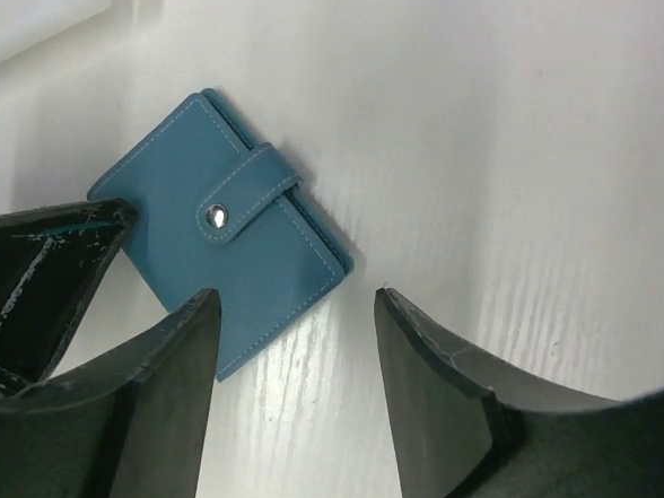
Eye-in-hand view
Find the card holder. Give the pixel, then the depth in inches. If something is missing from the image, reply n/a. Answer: column 221, row 212, 8.0 in
